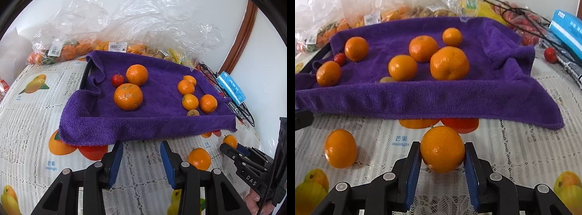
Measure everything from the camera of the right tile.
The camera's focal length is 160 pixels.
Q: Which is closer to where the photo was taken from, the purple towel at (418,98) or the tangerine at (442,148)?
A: the tangerine
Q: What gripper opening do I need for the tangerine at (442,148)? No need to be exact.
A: 0.03 m
